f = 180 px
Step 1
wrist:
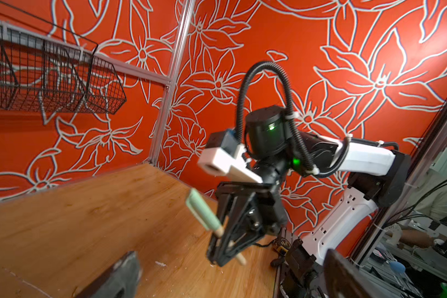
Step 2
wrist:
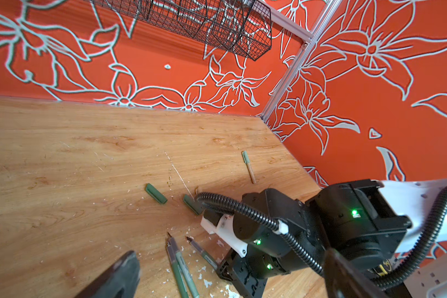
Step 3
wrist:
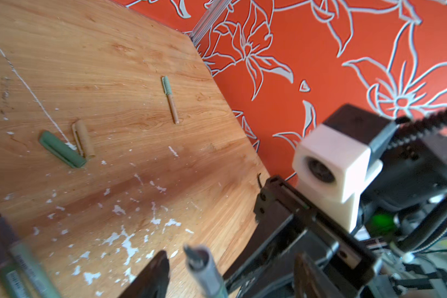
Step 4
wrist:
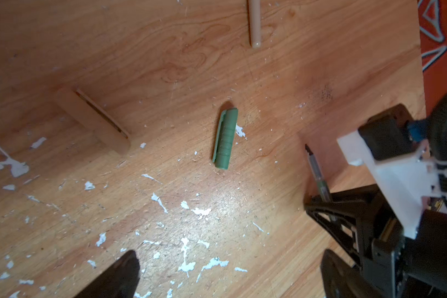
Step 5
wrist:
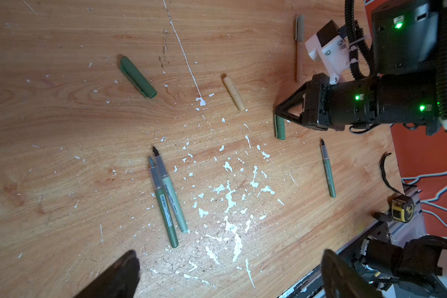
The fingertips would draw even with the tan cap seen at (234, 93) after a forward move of 261 millimeters.
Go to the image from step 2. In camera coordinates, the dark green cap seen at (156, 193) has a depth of 413 millimeters.
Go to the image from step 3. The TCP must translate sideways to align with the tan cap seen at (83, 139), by 211 millimeters to the left.
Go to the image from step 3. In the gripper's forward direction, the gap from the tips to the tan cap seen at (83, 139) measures 190 millimeters.
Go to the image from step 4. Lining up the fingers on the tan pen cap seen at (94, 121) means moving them 102 millimeters to the left and 46 millimeters up.
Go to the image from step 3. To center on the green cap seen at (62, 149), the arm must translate left.
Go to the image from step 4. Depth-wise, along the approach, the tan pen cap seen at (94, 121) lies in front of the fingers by 76 millimeters.
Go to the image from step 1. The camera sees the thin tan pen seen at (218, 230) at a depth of 228 millimeters.
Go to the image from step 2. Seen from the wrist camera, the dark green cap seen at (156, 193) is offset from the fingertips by 158 millimeters to the left.
